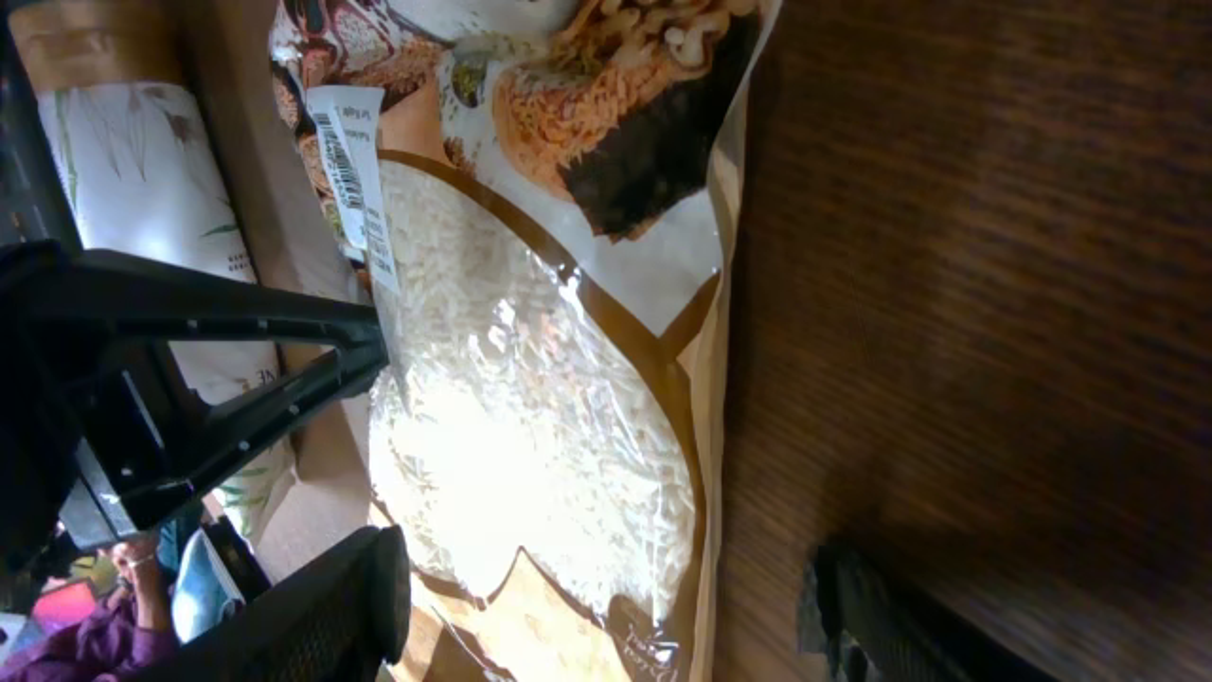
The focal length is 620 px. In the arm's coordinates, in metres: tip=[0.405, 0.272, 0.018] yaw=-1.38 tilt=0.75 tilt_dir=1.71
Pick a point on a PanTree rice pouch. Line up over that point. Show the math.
PanTree rice pouch: at (519, 129)
Where the gripper would land: (641, 533)
Error right in the picture ≈ -0.016 m
Error up in the picture ≈ 0.062 m
Picture right, in the arm's axes = (cos(yaw), sin(yaw)) = (cos(-1.38), sin(-1.38)) = (0.190, -0.982)
Picture up, in the arm's axes = (-sin(yaw), cos(yaw)) = (0.982, 0.190)
Move = error right × picture right + error up × picture up = -0.016 × (0.190, -0.982) + 0.062 × (0.982, 0.190) = (0.058, 0.027) m
Goal = tip + move = (0.405, 0.272) + (0.058, 0.027) = (0.463, 0.299) m
Distance to move = √(0.058² + 0.027²) = 0.064 m
Lined up before moving (within 0.02 m)? 0.064 ≥ 0.02, so no
